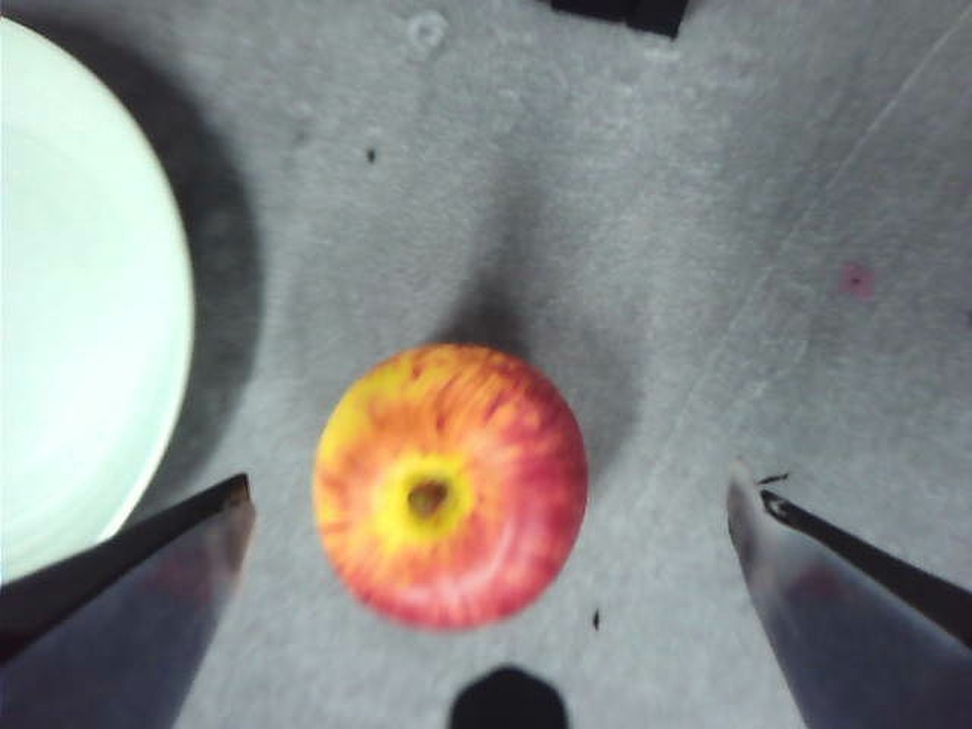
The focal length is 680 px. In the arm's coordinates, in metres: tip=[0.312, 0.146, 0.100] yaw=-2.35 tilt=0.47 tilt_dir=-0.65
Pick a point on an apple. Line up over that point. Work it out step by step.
Apple: pixel (450, 483)
Going straight down, the gripper lands at: (502, 485)
Gap right in the picture: about -0.012 m
Gap up in the picture: about -0.001 m
Picture right, in the arm's axes = (cos(yaw), sin(yaw)) = (cos(-2.35), sin(-2.35)) = (-0.703, -0.711)
Picture up, in the arm's axes = (-sin(yaw), cos(yaw)) = (0.711, -0.703)
Move = gap right * picture right + gap up * picture up = -0.012 * (-0.703, -0.711) + (-0.001) * (0.711, -0.703) = (0.008, 0.009) m
Goal = tip + move = (0.312, 0.146) + (0.008, 0.009) = (0.320, 0.155) m
Distance to move = sqrt(0.008^2 + 0.009^2) = 0.012 m
Lined up before the move (within 0.02 m)? 0.012 < 0.02, so yes
